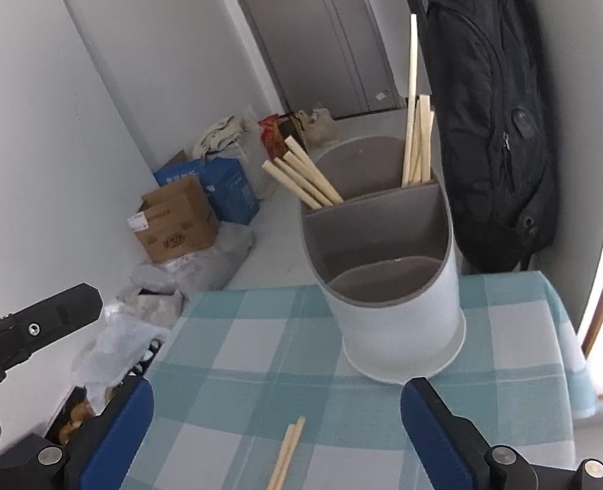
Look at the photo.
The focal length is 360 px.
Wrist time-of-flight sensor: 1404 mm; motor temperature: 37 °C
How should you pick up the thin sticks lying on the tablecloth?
Close your fingers gently around the middle of the sticks so they don't snap or roll away.
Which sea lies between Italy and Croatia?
The Adriatic Sea lies between Italy and Croatia.
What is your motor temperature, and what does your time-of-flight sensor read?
37 °C and 1404 mm
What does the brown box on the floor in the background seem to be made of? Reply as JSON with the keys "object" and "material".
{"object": "brown box", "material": "cardboard"}
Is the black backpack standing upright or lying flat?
Standing upright
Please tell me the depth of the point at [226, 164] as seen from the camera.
approx. 147.4 cm
